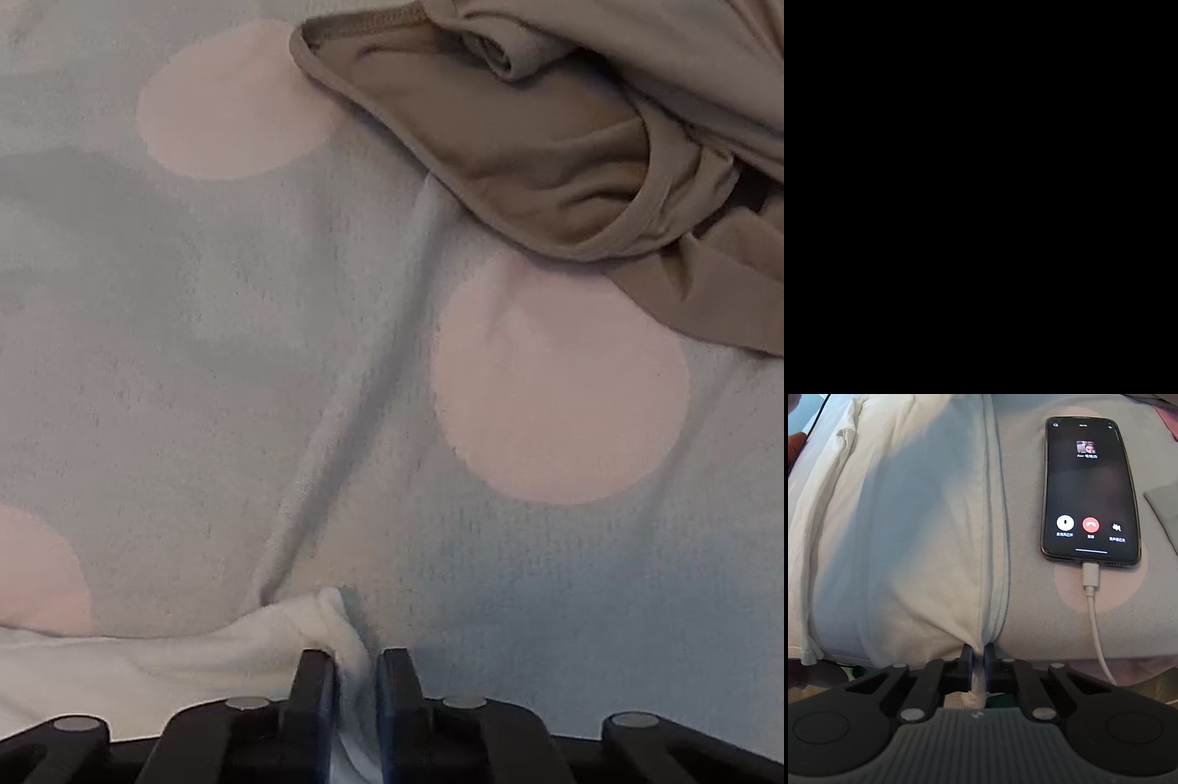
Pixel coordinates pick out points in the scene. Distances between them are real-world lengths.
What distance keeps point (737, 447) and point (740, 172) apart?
0.275 ft

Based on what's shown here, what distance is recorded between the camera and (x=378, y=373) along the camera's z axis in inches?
8.00

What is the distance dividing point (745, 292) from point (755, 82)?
6.1 centimetres

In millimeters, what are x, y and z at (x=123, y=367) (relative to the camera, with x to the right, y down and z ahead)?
(-72, -8, 204)

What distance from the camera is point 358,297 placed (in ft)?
0.70

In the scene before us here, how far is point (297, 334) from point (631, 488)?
9.6 centimetres

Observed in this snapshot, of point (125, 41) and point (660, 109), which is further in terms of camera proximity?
point (125, 41)

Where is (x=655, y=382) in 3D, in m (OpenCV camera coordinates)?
(0.072, -0.004, 0.207)

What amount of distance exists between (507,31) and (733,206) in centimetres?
8.3

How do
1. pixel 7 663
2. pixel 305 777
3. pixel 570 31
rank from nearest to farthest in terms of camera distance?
pixel 305 777, pixel 7 663, pixel 570 31

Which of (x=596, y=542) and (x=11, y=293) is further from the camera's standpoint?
(x=11, y=293)

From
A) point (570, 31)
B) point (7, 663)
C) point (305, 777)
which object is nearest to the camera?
point (305, 777)

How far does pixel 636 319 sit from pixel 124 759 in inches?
6.98

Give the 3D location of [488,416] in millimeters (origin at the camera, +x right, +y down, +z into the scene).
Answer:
(25, 6, 201)

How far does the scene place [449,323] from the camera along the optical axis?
211mm

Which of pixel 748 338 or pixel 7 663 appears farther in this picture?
pixel 748 338

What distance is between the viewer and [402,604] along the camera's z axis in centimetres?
18.1

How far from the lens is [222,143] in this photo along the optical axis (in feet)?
0.78

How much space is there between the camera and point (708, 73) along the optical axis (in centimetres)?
19.3

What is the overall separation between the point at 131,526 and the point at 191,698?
47 millimetres

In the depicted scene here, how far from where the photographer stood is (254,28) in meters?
0.26

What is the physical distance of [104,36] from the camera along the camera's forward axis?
0.854ft

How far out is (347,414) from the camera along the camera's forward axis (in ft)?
0.65
